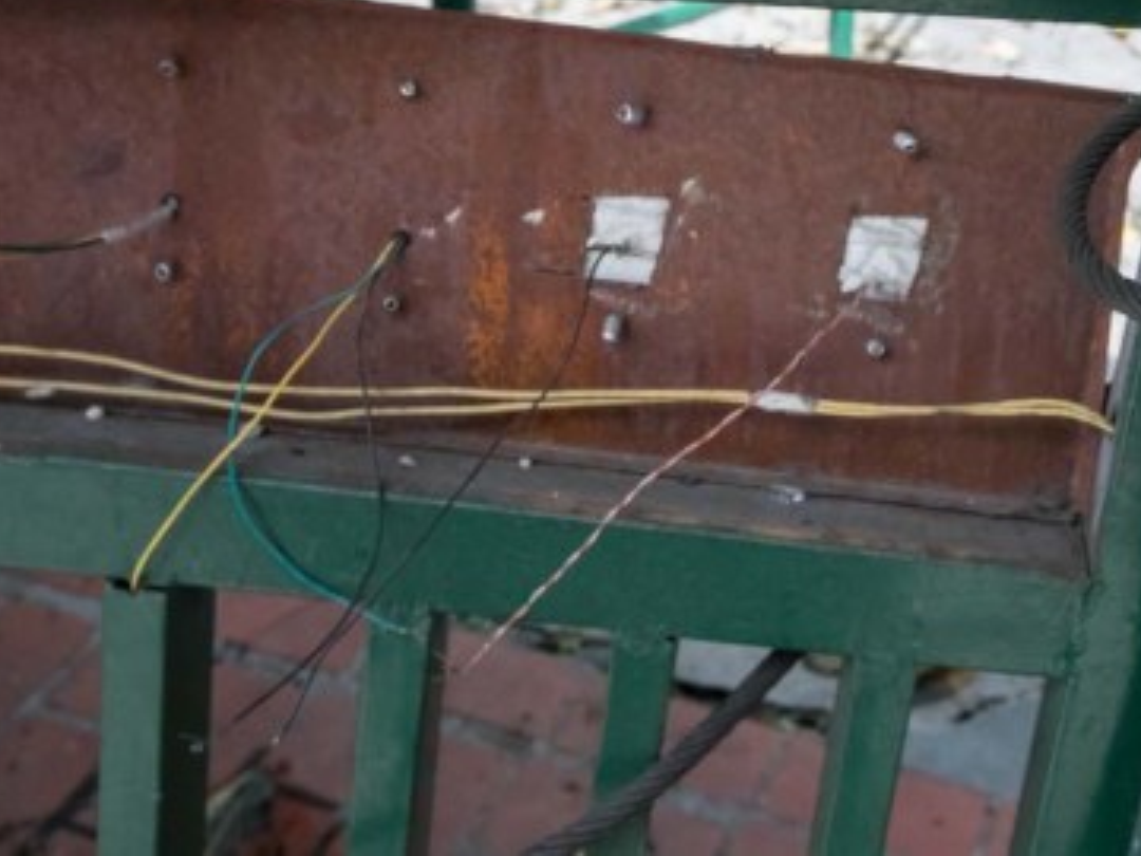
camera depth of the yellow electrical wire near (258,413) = 1575 mm.
